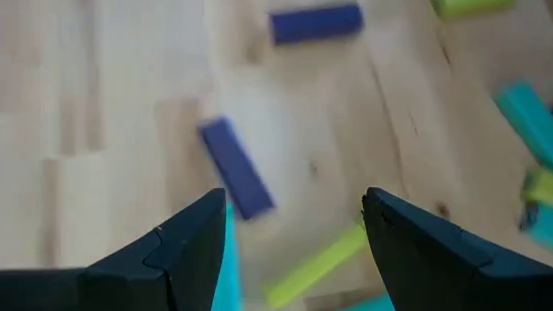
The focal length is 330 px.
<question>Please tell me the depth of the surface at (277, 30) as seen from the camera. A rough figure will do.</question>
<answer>~10 in</answer>
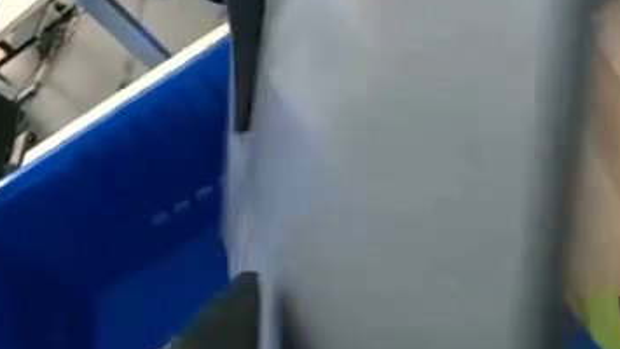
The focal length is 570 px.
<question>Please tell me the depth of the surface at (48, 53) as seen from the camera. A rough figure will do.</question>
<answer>~163 in</answer>
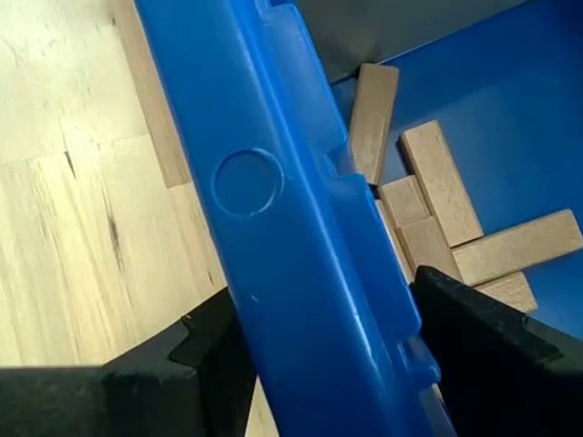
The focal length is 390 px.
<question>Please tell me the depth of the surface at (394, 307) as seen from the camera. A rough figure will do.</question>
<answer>~3 in</answer>
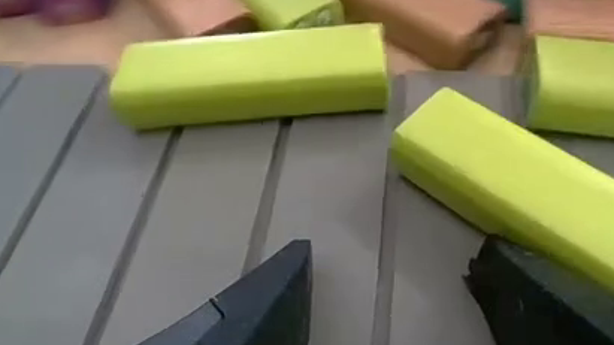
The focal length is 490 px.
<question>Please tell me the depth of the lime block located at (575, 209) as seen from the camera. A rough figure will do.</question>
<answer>~4 in</answer>
